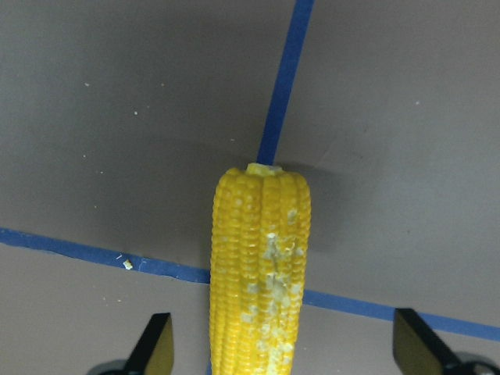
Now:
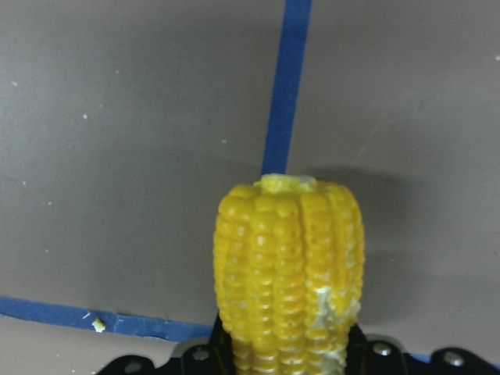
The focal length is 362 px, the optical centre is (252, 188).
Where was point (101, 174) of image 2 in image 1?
[142, 155]
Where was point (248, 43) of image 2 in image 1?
[255, 75]
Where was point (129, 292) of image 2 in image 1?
[152, 242]
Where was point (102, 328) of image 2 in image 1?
[130, 267]
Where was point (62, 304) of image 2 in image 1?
[102, 247]
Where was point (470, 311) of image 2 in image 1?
[388, 271]
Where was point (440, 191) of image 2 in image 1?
[374, 187]
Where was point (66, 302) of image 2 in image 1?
[104, 246]
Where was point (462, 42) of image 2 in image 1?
[395, 90]
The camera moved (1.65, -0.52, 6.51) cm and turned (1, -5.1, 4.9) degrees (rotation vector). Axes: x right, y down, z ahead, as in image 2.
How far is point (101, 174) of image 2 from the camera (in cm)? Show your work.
Same point in image 1: (142, 155)
Lens distortion: small
Without the rotation = (142, 155) rotated by (-1, 5.1, -4.9) degrees = (174, 170)
Shift in x = 174 - 101 = 73 px
Pixels from centre = 174 - 252 = -78 px
Depth = (focal length · move right - pixels from centre · move ahead) / shift = (362 · 1.65 - (-78) · 6.51) / 73 = (597.3 - (-507.78)) / 73 = 1105.08 / 73 = 15.1 cm
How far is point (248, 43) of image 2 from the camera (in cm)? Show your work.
Same point in image 1: (255, 75)
Lens distortion: small
Without the rotation = (255, 75) rotated by (-1, 5.1, -4.9) degrees = (278, 80)
Shift in y = 80 - 43 = 37 px
Pixels from centre = 80 - 188 = -108 px
Depth = (focal length · move down - pixels from centre · move ahead) / shift = (362 · (-0.52) - (-108) · 6.51) / 37 = (-188.24 - (-703.08)) / 37 = 514.84 / 37 = 13.9 cm
